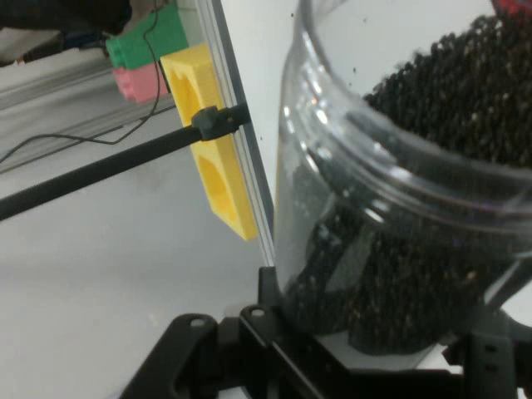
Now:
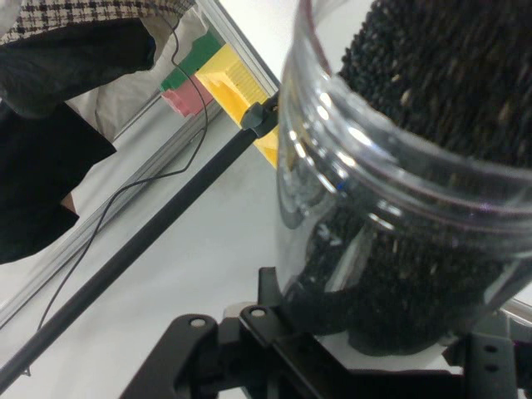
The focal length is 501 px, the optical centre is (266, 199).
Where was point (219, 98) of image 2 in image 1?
[175, 91]
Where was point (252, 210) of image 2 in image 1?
[161, 213]
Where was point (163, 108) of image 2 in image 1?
[107, 84]
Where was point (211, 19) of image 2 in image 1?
[199, 12]
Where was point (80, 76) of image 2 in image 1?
[42, 11]
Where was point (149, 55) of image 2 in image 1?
[120, 22]
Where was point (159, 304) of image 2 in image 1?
[26, 272]
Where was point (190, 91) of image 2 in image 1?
[146, 77]
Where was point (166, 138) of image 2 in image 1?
[101, 112]
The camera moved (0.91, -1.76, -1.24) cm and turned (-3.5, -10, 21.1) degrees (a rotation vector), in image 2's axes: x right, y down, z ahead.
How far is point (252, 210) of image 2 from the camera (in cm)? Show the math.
Match in image 1: (161, 213)
Lens distortion: small
With the camera's turn undone = (161, 213) rotated by (3.5, 10, -21.1) degrees = (254, 203)
Disparity in y = 203 - 210 = -7 px, too small to triangulate
Estimated depth ≈ 127.9 cm
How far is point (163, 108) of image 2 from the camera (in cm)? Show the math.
Match in image 1: (107, 84)
Lens distortion: small
With the camera's turn undone = (107, 84) rotated by (3.5, 10, -21.1) degrees = (161, 106)
Disparity in x = 161 - 163 = -2 px, too small to triangulate
Estimated depth ≈ 239.6 cm
